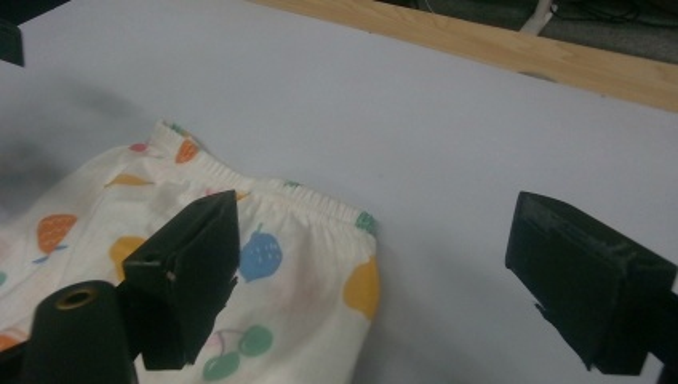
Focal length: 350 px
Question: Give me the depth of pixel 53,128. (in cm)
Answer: roughly 28.8 cm

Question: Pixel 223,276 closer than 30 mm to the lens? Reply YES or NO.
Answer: NO

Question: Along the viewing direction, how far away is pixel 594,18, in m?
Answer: roughly 1.343 m

